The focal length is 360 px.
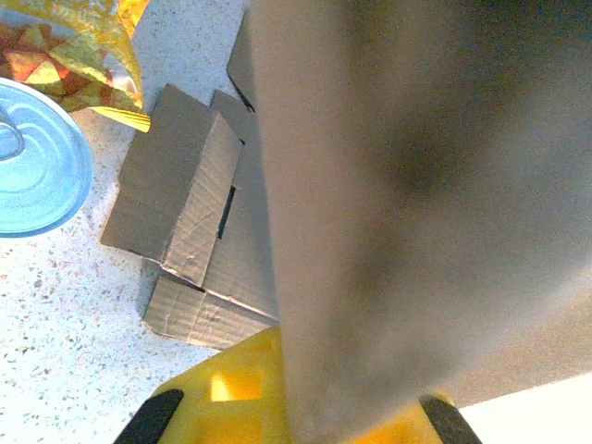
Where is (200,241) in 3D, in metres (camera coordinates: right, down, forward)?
(-0.086, 0.018, 0.323)

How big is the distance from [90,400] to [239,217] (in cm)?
20.3

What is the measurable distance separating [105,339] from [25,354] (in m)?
0.049

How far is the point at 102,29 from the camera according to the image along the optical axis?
0.762 feet

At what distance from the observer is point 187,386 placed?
0.212 ft

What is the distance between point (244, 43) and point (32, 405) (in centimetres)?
39.8

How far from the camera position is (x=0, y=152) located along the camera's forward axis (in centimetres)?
16.3

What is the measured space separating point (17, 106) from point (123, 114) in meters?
0.078

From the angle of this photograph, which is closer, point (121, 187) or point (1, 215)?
point (1, 215)

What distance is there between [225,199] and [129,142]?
0.106 metres

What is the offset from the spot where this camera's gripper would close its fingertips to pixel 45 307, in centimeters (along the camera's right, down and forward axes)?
(-15.9, 2.0, 13.2)

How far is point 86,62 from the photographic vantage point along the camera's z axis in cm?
22.6

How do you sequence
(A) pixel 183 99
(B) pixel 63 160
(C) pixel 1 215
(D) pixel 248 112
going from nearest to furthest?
(C) pixel 1 215
(B) pixel 63 160
(A) pixel 183 99
(D) pixel 248 112

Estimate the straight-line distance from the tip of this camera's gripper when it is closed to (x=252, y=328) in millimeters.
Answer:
302

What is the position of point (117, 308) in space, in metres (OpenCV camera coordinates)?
(-0.132, 0.064, 0.264)

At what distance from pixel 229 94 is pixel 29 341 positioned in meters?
0.288

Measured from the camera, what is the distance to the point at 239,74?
1.348 ft

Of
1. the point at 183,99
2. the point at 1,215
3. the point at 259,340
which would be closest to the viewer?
the point at 259,340

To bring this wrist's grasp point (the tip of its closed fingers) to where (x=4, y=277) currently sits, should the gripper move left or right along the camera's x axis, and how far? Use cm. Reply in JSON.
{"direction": "left", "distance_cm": 17.2}

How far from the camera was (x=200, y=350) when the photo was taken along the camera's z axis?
12.80 inches

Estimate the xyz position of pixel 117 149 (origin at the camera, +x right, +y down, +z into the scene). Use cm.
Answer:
(-13.8, -5.6, 27.7)

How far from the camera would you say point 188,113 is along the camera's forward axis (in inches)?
12.81

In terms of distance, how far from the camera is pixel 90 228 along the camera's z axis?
253 mm

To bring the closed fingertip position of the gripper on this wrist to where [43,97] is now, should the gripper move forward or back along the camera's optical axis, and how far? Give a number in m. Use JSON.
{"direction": "forward", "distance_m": 0.085}

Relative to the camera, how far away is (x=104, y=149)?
268 mm

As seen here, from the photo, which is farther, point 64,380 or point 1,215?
point 64,380

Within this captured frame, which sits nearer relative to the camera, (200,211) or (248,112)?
(200,211)
